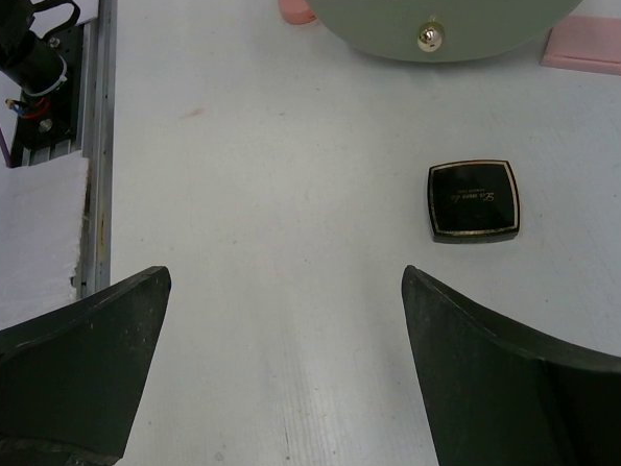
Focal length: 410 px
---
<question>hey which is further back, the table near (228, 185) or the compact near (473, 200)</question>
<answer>The more distant is the table.</answer>
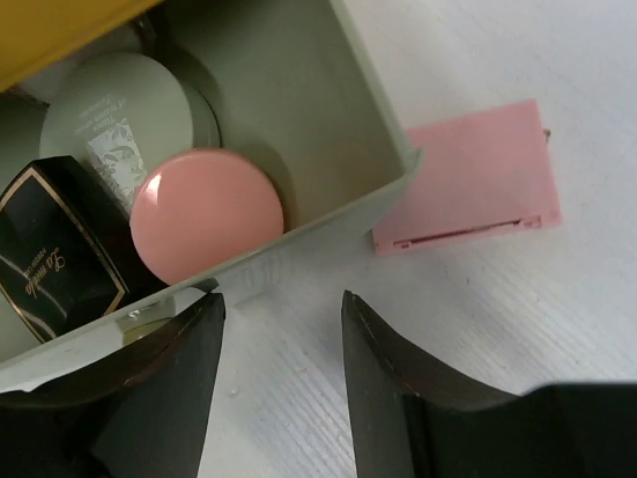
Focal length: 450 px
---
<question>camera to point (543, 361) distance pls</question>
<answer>Looks like 18.3cm.</answer>
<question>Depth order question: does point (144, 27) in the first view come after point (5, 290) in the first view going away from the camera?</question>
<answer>Yes</answer>
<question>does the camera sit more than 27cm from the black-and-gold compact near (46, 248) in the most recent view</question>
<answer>No</answer>
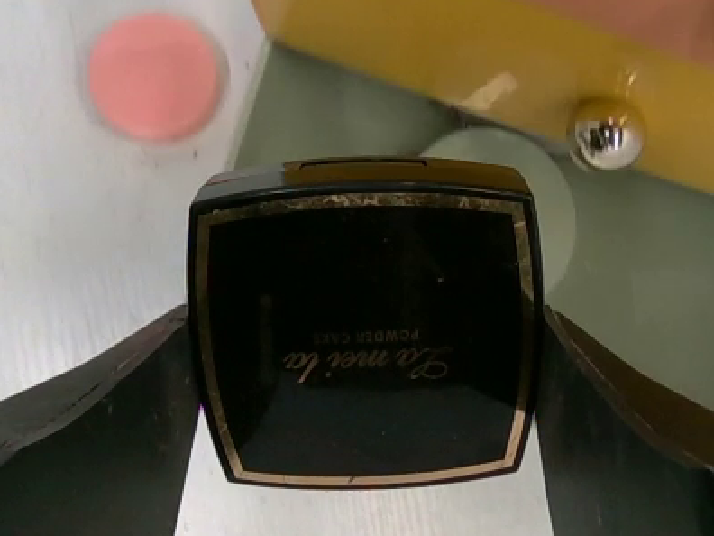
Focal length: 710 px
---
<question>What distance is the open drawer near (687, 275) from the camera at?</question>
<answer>Close to 27.1cm.</answer>
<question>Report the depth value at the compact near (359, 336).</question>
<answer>13.3cm or so.</answer>
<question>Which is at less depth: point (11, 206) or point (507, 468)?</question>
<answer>The closer one is point (507, 468).</answer>
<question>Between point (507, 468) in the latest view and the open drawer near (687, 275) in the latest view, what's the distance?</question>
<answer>I get 16.5cm.</answer>
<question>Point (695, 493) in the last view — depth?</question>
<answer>Somewhere near 6.6cm.</answer>
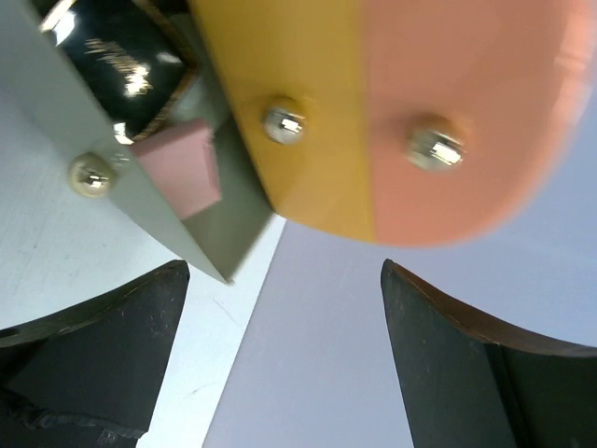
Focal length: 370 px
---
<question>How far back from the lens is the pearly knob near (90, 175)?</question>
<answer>Approximately 18.1cm.</answer>
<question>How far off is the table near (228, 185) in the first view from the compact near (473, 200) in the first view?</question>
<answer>My estimate is 22.8cm.</answer>
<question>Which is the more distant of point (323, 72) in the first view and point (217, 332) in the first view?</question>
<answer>I'd go with point (323, 72) in the first view.</answer>
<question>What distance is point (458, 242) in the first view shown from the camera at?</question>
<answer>It's 32.5cm away.</answer>
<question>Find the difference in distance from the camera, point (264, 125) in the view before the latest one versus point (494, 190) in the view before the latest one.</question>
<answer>11.4cm behind.</answer>
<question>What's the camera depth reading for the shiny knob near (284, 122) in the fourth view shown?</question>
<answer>Somewhere near 18.0cm.</answer>
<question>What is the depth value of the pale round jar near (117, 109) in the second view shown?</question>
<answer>That's 17.8cm.</answer>
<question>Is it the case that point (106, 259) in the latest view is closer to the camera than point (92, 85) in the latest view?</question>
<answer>No</answer>
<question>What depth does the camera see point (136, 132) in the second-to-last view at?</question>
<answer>About 30.6cm from the camera.</answer>
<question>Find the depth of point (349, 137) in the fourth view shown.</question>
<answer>It's 18.4cm away.</answer>
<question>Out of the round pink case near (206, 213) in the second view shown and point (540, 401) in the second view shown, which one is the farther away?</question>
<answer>The round pink case near (206, 213) in the second view shown.</answer>
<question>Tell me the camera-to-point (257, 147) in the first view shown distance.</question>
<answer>The camera is 41.6cm from point (257, 147) in the first view shown.</answer>
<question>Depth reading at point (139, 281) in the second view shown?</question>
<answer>It's 16.6cm away.</answer>
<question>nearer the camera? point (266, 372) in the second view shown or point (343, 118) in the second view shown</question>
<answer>Closer: point (343, 118) in the second view shown</answer>
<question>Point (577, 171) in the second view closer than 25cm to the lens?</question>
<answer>Yes</answer>
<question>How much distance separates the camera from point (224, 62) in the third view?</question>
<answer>Depth: 32.2cm.</answer>
